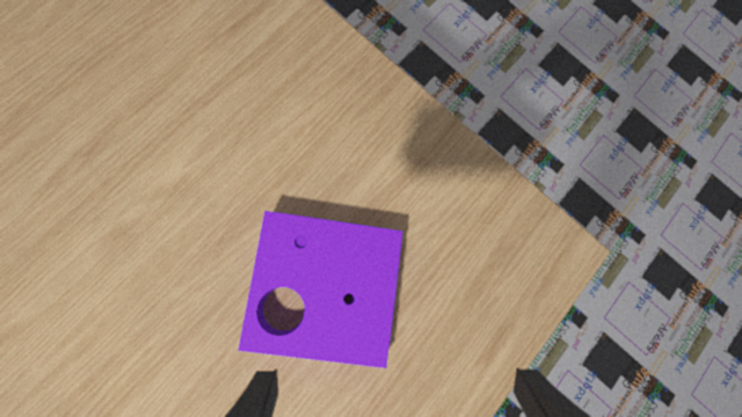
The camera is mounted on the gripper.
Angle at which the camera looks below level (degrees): 78°
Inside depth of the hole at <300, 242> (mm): 3 millimetres
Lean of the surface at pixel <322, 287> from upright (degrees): 90°
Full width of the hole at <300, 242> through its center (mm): 9 millimetres
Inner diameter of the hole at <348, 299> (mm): 8 millimetres
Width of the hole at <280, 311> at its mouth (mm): 32 millimetres
